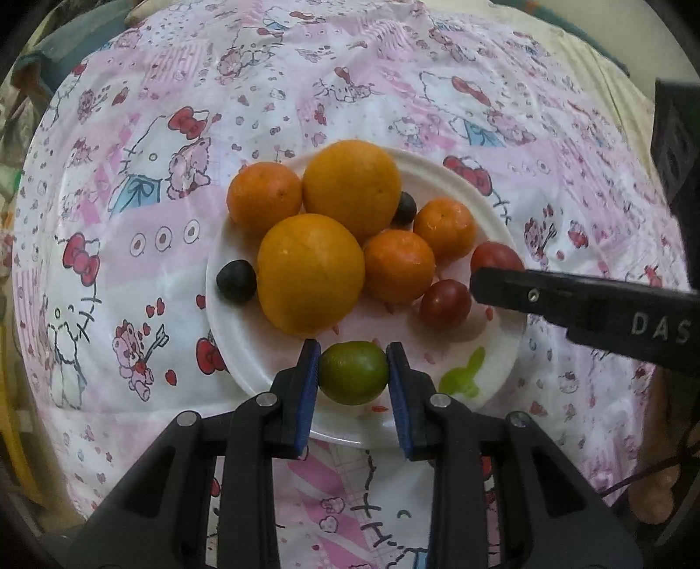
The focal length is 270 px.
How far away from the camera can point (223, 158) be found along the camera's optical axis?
0.584 ft

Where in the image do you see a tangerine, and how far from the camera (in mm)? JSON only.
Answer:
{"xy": [264, 197], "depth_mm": 133}

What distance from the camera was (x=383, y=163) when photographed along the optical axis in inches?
5.71

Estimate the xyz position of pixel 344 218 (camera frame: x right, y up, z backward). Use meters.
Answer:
(-0.004, 0.034, -0.146)

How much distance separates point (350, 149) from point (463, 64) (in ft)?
0.981

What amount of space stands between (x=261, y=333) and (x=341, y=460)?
0.087 meters

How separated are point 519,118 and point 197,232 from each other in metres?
0.351

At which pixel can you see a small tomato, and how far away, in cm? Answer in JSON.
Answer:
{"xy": [446, 303], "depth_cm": 14.6}

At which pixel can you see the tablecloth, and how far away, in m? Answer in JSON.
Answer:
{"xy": [131, 218], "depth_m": 0.150}

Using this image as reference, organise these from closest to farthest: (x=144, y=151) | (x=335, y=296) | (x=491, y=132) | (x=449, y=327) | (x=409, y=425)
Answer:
(x=409, y=425)
(x=335, y=296)
(x=449, y=327)
(x=144, y=151)
(x=491, y=132)

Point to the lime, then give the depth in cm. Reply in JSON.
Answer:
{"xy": [353, 372], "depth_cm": 10.4}

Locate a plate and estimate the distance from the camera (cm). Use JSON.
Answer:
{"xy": [498, 365], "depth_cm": 13.3}

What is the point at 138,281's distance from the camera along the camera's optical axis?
140mm

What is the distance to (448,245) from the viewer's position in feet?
0.513

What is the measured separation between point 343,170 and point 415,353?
0.114 m

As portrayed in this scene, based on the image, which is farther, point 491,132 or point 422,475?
point 491,132

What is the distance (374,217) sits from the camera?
15.1 cm

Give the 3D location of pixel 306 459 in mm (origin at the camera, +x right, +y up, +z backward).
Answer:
(-25, -101, -127)

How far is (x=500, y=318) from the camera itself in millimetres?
151

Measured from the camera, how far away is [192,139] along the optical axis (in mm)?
182

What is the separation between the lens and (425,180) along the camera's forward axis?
187 mm

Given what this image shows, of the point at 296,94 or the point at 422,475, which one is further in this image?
the point at 296,94
